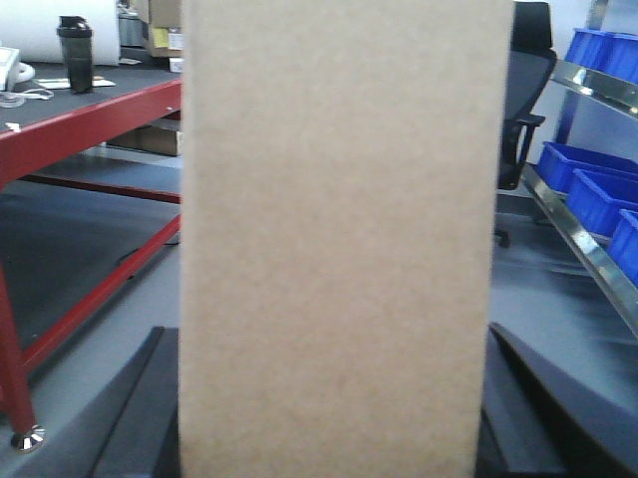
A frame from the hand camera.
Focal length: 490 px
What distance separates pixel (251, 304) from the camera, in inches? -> Depth: 2.9 inches.
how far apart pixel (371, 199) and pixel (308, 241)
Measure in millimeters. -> Somewhere around 11 millimeters.
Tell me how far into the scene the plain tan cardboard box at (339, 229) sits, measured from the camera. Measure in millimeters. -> Approximately 73 millimeters.
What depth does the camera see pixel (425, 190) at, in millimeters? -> I'd estimate 73 millimeters.
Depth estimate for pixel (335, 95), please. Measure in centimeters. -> 7.0 centimeters.
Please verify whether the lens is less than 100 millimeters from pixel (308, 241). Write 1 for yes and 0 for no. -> 1
